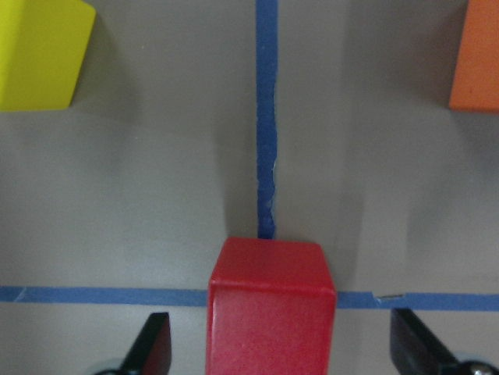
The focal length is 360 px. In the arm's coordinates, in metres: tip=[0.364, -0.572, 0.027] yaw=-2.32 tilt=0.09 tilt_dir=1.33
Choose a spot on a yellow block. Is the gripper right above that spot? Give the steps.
Yellow block: pixel (44, 33)
Going straight down, the gripper lands at: (277, 318)
Offset right in the picture ≈ -0.086 m
Offset up in the picture ≈ 0.119 m
Picture right, in the arm's axes = (cos(yaw), sin(yaw)) = (cos(-2.32), sin(-2.32)) = (-0.681, -0.732)
Picture up, in the arm's axes = (-sin(yaw), cos(yaw)) = (0.732, -0.681)
Move = offset right · picture right + offset up · picture up = -0.086 · (-0.681, -0.732) + 0.119 · (0.732, -0.681) = (0.146, -0.018) m
New position = tip + move = (0.364, -0.572) + (0.146, -0.018) = (0.510, -0.590) m
Distance to move = √(0.146² + (-0.018)²) = 0.147 m
Lined up (within 0.02 m)? 0.147 ≥ 0.02, so no
